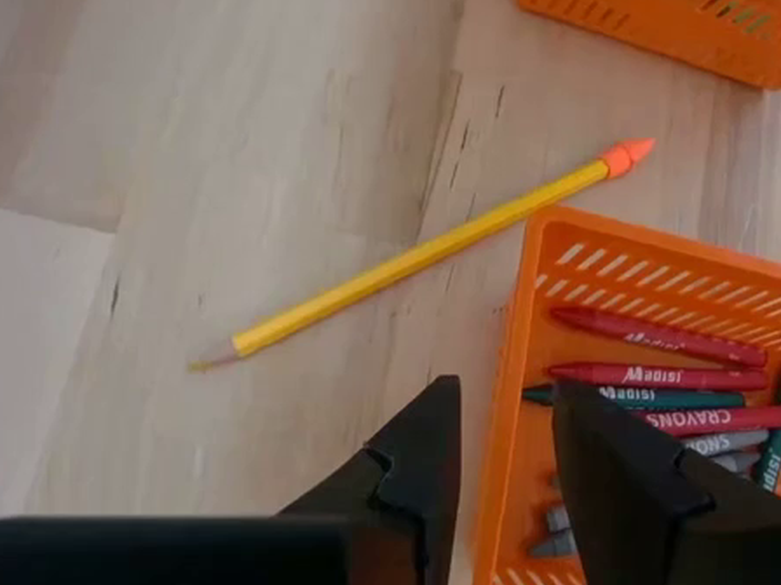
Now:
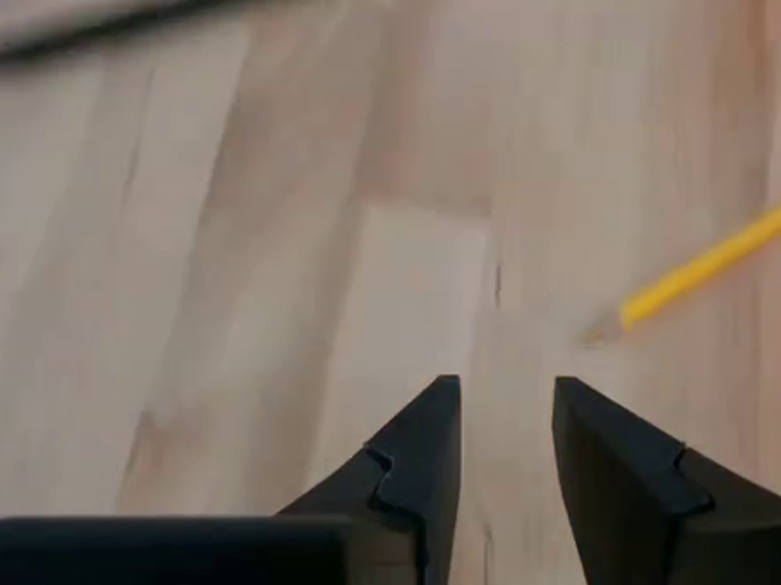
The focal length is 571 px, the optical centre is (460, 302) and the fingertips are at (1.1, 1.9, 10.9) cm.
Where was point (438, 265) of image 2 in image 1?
[47, 274]
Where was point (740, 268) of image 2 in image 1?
[380, 298]
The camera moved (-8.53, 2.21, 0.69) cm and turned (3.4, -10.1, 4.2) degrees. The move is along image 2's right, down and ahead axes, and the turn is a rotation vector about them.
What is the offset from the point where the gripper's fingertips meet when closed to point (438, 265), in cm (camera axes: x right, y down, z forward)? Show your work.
Same point in image 1: (47, 274)
Lens distortion: small
Without the rotation = (47, 274) rotated by (-3.4, 10.1, -4.2) degrees = (184, 333)
Disparity in x = 184 - 438 = -254 px
Pixels from centre = 184 - 460 = -276 px
Depth = (focal length × move right - pixels from centre × move ahead) / disparity = (571 × (-8.53) - (-276) × 0.69) / (-254) = (-4870.63 - (-190.44)) / (-254) = -4680.19 / (-254) = 18.4 cm
Right of the camera = (x - centre x) × depth / focal length = (438 - 460) × 18.4 / 571 = -0.7 cm
Down from the camera = (y - centre y) × depth / focal length = (265 - 302) × 18.4 / 571 = -1.2 cm
From the fingertips = (right, down, depth) - fingertips = (-0.7, -1.2, 18.4) - (1.1, 1.9, 10.9) = (-1.8, -3.1, 7.5) cm
Would closing now pinch that exact spot? no
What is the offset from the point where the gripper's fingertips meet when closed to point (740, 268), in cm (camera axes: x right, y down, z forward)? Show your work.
Same point in image 1: (380, 298)
Lens distortion: small
Without the rotation = (380, 298) rotated by (-3.4, 10.1, -4.2) degrees = (482, 334)
Disparity in x = 482 - 740 = -258 px
Pixels from centre = 482 - 460 = 22 px
Depth = (focal length × move right - pixels from centre × move ahead) / disparity = (571 × (-8.53) - 22 × 0.69) / (-258) = (-4870.63 - 15.18) / (-258) = -4885.81 / (-258) = 18.9 cm
Right of the camera = (x - centre x) × depth / focal length = (740 - 460) × 18.9 / 571 = 9.3 cm
Down from the camera = (y - centre y) × depth / focal length = (268 - 302) × 18.9 / 571 = -1.1 cm
From the fingertips = (right, down, depth) - fingertips = (9.3, -1.1, 18.9) - (1.1, 1.9, 10.9) = (8.2, -3.0, 8.0) cm
Would closing now pinch that exact spot? no
